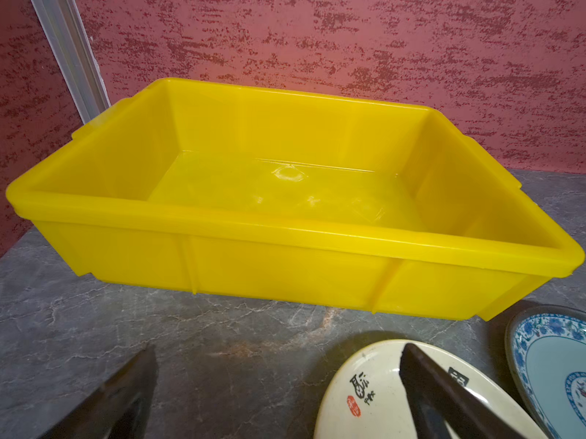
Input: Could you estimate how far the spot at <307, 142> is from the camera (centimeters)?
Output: 35.0 cm
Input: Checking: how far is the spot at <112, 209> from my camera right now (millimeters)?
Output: 141 mm
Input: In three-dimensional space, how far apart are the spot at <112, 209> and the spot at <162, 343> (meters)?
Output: 0.104 m
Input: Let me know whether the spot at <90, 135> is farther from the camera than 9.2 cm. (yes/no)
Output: yes
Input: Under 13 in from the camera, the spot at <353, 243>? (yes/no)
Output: yes
